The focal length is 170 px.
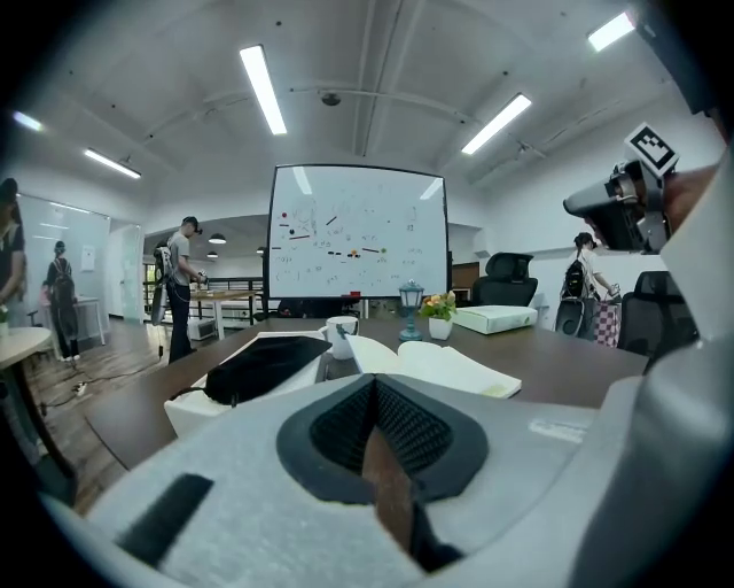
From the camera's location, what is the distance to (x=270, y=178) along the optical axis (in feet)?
8.303

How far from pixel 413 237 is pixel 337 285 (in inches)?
22.54

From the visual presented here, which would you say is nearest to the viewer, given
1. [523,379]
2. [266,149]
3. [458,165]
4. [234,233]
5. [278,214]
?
[523,379]

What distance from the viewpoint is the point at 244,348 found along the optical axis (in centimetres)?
24.2

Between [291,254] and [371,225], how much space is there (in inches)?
20.26

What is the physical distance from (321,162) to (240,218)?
1.835 meters

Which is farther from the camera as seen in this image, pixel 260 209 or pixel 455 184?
pixel 455 184

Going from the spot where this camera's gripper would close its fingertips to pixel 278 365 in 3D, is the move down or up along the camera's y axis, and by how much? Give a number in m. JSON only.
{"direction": "down", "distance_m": 0.032}

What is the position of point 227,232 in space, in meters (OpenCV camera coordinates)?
(-4.010, -1.657, 3.885)

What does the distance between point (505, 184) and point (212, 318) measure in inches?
237.63

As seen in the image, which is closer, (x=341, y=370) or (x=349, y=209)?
(x=341, y=370)

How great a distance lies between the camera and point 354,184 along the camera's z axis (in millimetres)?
1001

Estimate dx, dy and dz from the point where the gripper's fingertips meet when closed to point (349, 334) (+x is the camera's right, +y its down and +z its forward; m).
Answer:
(-0.057, 0.043, 0.268)

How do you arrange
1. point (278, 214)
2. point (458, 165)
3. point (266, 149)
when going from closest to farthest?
point (278, 214)
point (266, 149)
point (458, 165)

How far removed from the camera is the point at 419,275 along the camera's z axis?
1097 mm

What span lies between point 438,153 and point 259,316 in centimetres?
415.2

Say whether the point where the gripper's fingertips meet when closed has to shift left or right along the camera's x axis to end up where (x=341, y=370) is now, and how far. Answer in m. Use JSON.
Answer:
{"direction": "left", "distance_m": 0.071}

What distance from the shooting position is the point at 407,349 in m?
0.412

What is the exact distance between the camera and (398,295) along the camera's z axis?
108.4 centimetres

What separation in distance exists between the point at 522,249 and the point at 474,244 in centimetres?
117.7

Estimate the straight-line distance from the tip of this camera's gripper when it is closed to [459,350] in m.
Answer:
0.398

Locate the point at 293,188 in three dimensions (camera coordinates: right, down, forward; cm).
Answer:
(-49.5, -65.2, 94.8)

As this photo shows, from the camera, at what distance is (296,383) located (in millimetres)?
176

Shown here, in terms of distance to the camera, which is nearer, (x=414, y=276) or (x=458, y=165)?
(x=414, y=276)

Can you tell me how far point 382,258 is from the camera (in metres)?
1.057

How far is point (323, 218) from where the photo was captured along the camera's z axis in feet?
3.250

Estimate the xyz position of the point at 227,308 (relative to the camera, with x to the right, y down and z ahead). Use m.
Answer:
(-3.033, 0.351, 3.039)
